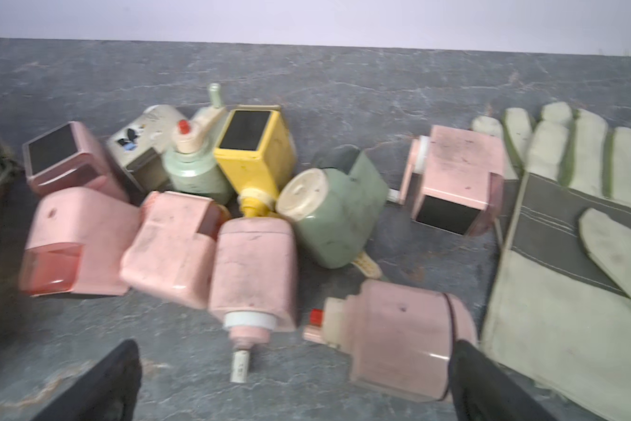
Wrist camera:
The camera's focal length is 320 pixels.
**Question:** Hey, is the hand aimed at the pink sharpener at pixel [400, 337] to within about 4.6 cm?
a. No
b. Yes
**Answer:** a

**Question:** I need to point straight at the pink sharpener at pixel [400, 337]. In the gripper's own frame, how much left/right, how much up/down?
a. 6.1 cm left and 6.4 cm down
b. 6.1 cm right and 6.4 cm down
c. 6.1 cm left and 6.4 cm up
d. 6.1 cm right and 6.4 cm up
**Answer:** b

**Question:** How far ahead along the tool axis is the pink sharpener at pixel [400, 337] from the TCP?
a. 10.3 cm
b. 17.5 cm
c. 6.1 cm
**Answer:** c

